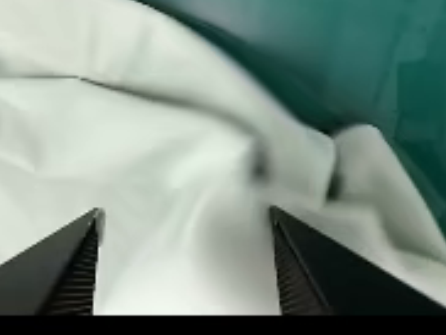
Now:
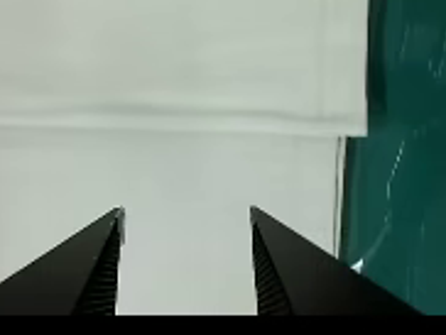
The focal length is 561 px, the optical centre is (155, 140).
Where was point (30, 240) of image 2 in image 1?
out of view
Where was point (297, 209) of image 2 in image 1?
out of view
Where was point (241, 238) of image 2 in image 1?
out of view
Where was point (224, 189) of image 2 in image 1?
out of view
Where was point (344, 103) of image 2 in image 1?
out of view
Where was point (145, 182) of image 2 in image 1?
out of view
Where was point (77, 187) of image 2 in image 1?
out of view
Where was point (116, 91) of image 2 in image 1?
out of view
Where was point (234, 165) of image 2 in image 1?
out of view
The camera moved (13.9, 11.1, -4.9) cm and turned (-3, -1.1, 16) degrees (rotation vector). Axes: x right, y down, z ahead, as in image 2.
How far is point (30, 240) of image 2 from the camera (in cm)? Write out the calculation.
Same point in image 1: out of view, so can't triangulate
Depth by eye ~ 39.1 cm
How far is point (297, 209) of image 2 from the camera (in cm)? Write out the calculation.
Same point in image 1: out of view, so can't triangulate
Depth by eye ~ 31.7 cm
